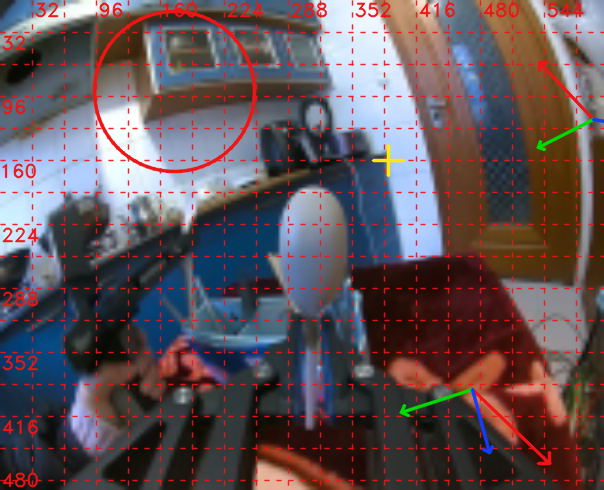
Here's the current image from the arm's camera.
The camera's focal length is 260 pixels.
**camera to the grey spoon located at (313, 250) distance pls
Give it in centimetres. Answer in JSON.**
{"answer_cm": 9.8}

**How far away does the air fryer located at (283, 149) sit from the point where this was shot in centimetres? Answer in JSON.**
{"answer_cm": 118.9}

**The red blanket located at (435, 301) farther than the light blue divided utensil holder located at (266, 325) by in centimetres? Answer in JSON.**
{"answer_cm": 5.6}

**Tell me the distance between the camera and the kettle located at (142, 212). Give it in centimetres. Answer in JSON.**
{"answer_cm": 95.4}

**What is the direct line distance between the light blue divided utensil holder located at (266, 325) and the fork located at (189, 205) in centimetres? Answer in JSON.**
{"answer_cm": 16.4}

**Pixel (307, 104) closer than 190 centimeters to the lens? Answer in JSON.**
{"answer": true}

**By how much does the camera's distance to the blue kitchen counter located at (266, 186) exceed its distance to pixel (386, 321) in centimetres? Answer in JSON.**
{"answer_cm": 54.5}

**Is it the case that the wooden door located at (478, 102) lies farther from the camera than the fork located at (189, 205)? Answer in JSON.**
{"answer": true}

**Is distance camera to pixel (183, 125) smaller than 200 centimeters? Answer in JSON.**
{"answer": true}

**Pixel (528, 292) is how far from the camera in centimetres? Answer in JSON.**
{"answer_cm": 95.6}

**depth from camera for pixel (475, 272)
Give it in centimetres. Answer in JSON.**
{"answer_cm": 36.3}

